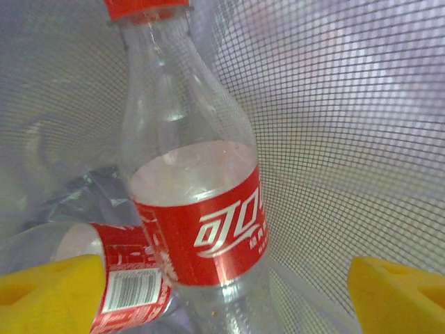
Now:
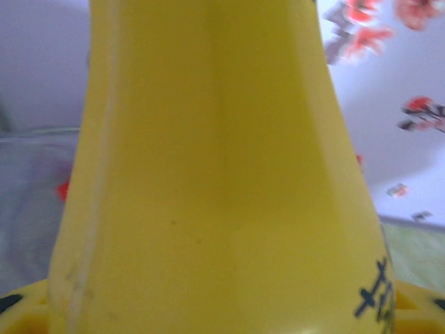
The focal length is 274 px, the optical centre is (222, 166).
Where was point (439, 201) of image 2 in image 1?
out of view
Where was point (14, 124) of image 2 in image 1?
out of view
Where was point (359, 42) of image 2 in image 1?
out of view
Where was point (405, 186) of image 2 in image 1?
out of view
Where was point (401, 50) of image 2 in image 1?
out of view
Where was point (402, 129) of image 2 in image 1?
out of view
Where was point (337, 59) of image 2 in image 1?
out of view
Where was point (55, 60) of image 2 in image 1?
out of view
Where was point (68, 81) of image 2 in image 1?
out of view
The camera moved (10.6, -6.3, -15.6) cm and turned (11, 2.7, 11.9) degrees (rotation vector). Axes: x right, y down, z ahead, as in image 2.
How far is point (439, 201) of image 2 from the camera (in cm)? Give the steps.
Same point in image 1: out of view, so can't triangulate
Depth by eye ≈ 60.3 cm
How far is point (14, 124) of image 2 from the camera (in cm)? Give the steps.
Same point in image 1: out of view, so can't triangulate
Depth by eye ≈ 45.6 cm
